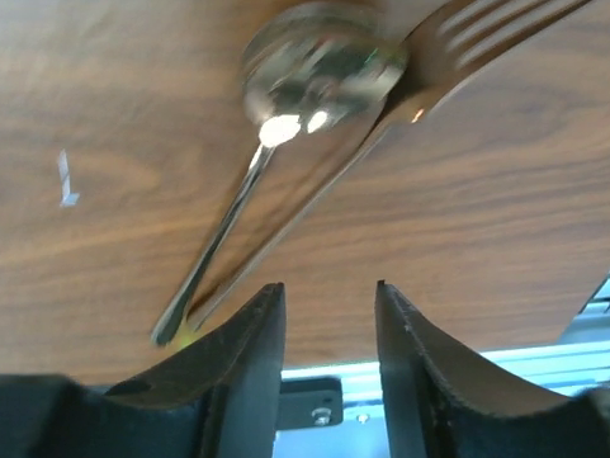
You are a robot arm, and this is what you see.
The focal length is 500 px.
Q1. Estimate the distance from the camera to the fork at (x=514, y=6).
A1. around 5.0 inches

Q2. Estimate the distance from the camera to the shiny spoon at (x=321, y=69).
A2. around 4.9 inches

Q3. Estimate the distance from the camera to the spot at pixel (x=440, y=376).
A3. around 3.0 inches

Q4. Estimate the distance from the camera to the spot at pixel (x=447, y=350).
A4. around 3.5 inches

